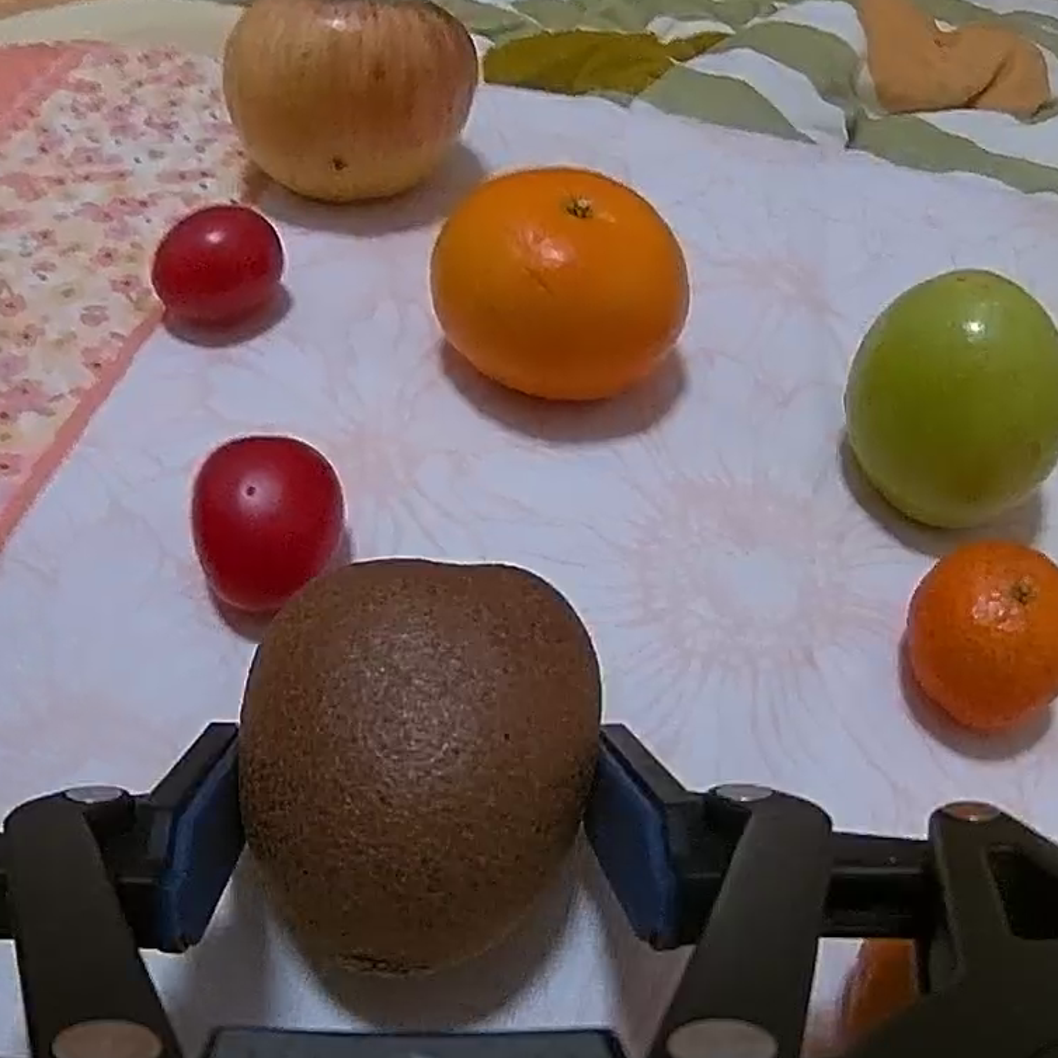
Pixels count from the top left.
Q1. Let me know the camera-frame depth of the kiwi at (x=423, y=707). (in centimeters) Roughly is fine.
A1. ~12 centimeters

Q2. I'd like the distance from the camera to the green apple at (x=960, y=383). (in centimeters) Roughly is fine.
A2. ~19 centimeters

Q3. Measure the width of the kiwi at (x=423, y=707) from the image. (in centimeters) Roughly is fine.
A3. ~4 centimeters

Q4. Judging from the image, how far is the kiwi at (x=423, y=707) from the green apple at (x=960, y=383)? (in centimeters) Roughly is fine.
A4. ~14 centimeters

